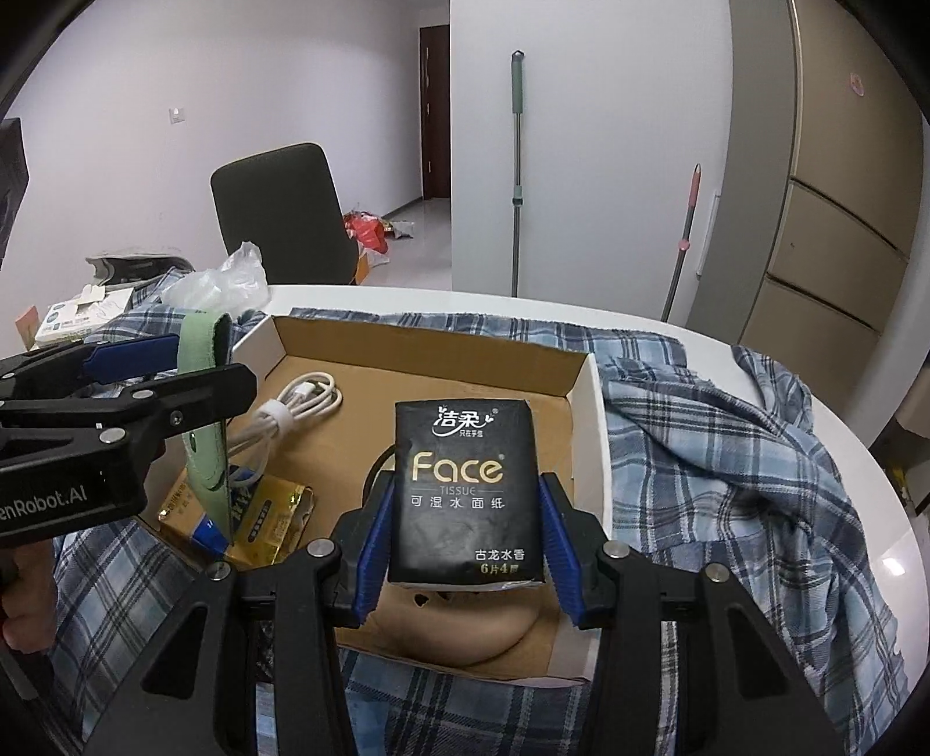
[request] Range to the green pouch (mm)? Reply in plain English.
[reply] The green pouch has a depth from the camera of 115 millimetres.
[request] Range to the dark chair (mm)? Reply in plain English.
[reply] The dark chair has a depth from the camera of 809 millimetres.
[request] Range to the black tissue pack (mm)? Reply in plain English.
[reply] The black tissue pack has a depth from the camera of 107 millimetres.
[request] Range to the blue checked cloth (mm)? Reply in plain English.
[reply] The blue checked cloth has a depth from the camera of 179 millimetres.
[request] Range to the open cardboard box (mm)? Reply in plain English.
[reply] The open cardboard box has a depth from the camera of 193 millimetres.
[request] Range to the gold packet (mm)? Reply in plain English.
[reply] The gold packet has a depth from the camera of 150 millimetres.
[request] how wide is the black tissue pack, more than 81 millimetres? Yes or no?
[reply] No.
